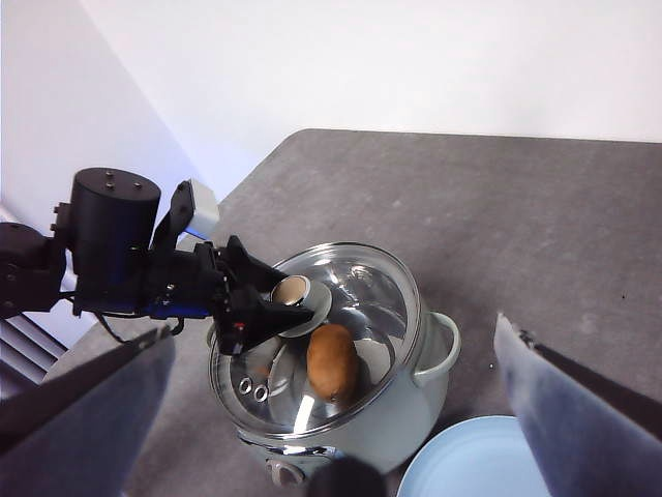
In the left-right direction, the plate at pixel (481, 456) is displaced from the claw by 143 mm right.
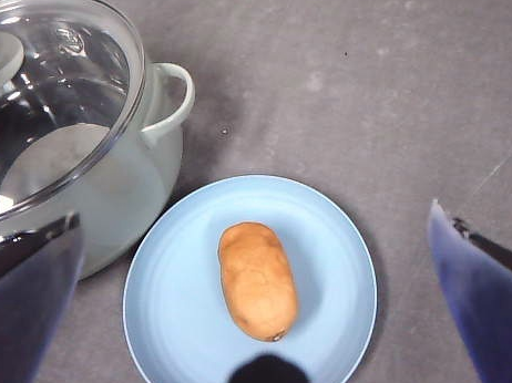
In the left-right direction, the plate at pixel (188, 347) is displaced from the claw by 56 mm left.
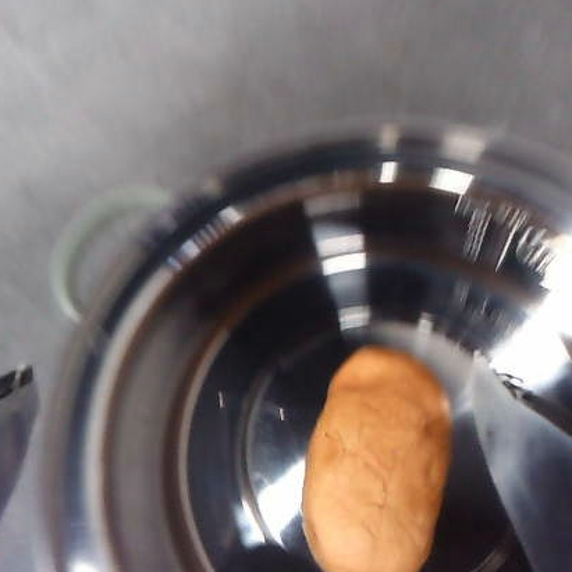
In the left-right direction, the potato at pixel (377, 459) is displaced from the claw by 43 mm right.
